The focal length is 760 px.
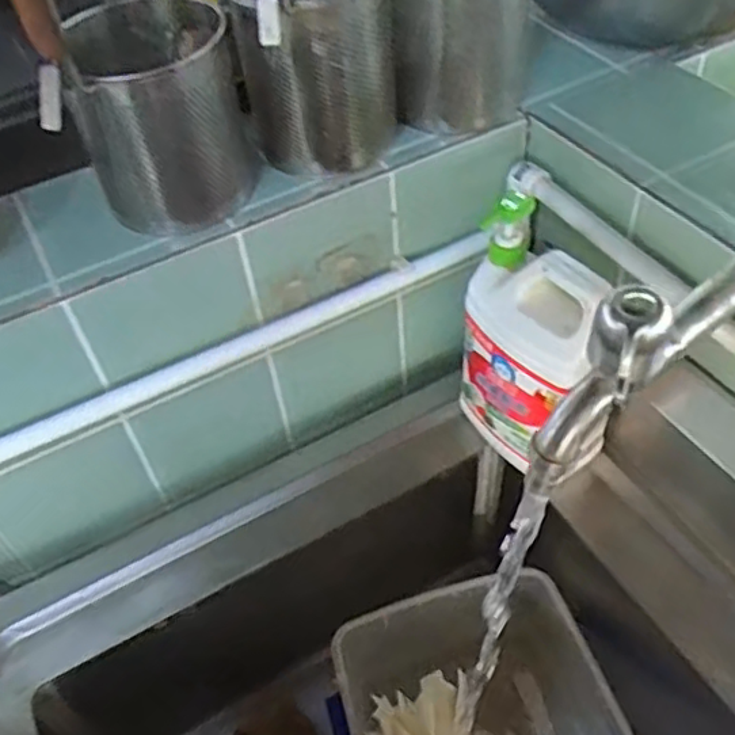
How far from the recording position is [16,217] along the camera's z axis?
597mm

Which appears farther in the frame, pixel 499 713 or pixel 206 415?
pixel 499 713

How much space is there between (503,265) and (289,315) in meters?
0.194

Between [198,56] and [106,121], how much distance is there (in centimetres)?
7.7

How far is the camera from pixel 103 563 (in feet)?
2.352

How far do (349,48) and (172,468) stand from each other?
1.390ft

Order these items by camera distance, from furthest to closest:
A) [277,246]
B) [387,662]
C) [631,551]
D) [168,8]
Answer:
[387,662], [631,551], [277,246], [168,8]

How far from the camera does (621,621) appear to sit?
0.859 meters

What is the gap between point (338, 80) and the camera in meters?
0.592

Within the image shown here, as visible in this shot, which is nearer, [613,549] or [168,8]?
[168,8]

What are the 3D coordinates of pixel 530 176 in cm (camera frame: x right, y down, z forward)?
(14.8, -17.3, 69.3)

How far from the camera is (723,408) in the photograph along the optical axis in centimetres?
62.2

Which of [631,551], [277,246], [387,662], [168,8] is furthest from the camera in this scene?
[387,662]

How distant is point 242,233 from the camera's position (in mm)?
599

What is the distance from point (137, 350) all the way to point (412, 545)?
0.360m

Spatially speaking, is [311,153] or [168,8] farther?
[311,153]

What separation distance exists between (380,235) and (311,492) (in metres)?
0.265

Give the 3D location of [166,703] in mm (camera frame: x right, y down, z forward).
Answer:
(-200, 334, 760)

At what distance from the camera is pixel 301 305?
2.249 ft

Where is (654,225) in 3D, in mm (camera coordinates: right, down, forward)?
(233, -115, 622)

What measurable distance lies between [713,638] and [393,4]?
0.595 m

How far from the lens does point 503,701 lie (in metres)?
0.815

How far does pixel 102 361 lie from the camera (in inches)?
25.43
